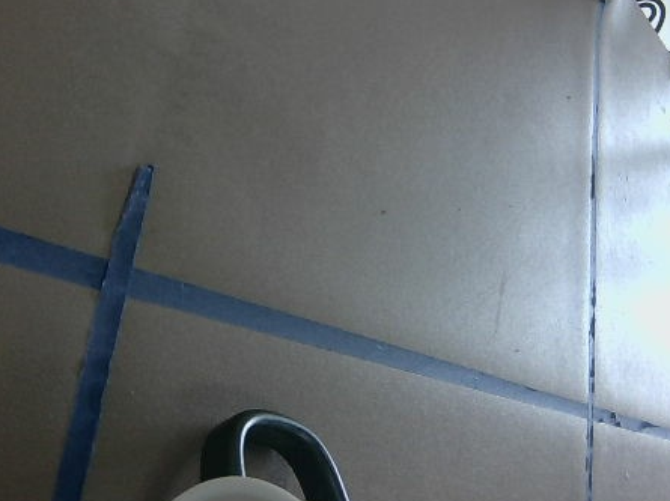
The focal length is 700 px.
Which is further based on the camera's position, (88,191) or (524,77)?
(524,77)

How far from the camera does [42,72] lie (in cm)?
20.5

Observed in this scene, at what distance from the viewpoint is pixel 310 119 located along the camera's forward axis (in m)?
0.298

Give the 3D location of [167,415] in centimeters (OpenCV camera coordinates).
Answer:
(-5.6, 5.5, 23.4)

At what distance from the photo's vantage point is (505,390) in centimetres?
41.7

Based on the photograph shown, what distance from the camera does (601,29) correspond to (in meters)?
0.588

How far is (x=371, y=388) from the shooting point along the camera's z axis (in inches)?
12.58

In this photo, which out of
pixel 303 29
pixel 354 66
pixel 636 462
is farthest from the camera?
pixel 636 462

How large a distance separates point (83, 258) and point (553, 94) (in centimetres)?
38.8

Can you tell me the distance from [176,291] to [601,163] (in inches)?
16.91

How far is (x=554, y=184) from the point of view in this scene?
0.493 m

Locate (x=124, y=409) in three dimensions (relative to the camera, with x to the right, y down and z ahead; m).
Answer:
(-0.067, 0.050, 0.221)

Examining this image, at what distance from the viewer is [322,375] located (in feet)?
0.968

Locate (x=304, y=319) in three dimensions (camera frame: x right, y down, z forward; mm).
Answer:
(-12, 28, 289)

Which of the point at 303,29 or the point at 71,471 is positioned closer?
the point at 71,471

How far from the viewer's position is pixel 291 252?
0.284 metres

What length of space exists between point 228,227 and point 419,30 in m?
0.177

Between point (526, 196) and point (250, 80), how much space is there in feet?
0.798

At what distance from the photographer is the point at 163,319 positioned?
0.235 m

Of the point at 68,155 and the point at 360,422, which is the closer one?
the point at 68,155

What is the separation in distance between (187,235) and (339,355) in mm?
95

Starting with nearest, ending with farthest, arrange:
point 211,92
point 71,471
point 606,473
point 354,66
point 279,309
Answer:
point 71,471 < point 211,92 < point 279,309 < point 354,66 < point 606,473

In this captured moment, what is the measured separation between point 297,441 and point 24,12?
175 millimetres
